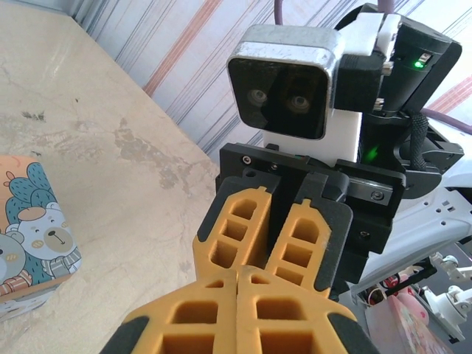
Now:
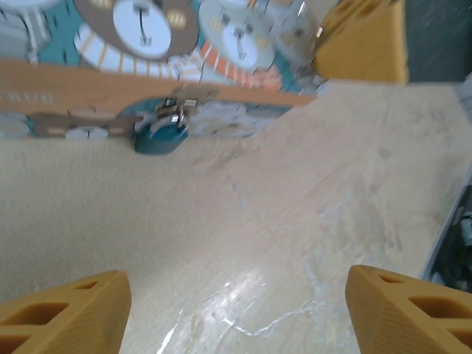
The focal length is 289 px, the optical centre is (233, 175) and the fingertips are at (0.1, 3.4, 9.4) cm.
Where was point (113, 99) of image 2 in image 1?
out of view
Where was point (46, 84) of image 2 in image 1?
out of view
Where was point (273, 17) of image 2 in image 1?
[24, 233]
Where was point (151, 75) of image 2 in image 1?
out of view
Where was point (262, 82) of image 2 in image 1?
[12, 287]
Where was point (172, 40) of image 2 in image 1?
out of view
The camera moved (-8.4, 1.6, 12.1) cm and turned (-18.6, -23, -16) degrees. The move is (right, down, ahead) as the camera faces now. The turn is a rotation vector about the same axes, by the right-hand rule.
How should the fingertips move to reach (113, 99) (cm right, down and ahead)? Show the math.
Match in image 1: out of view, so can't triangulate
Estimated depth ≈ 12.0 cm
Right of the camera = (x − centre x) × depth / focal length = (113 − 233) × 12.0 / 289 = -5.0 cm
Down from the camera = (y − centre y) × depth / focal length = (99 − 175) × 12.0 / 289 = -3.2 cm
Offset = (right, down, depth) − fingertips = (-5.0, -3.2, 12.0) − (0.1, 3.4, 9.4) = (-5.1, -6.6, 2.6) cm
Would closing now pinch that exact spot? no
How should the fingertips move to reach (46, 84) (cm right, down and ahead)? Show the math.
Match in image 1: out of view, so can't triangulate
Estimated depth ≈ 9.9 cm
Right of the camera = (x − centre x) × depth / focal length = (46 − 233) × 9.9 / 289 = -6.4 cm
Down from the camera = (y − centre y) × depth / focal length = (84 − 175) × 9.9 / 289 = -3.1 cm
Offset = (right, down, depth) − fingertips = (-6.4, -3.1, 9.9) − (0.1, 3.4, 9.4) = (-6.5, -6.5, 0.5) cm
Would closing now pinch that exact spot? no
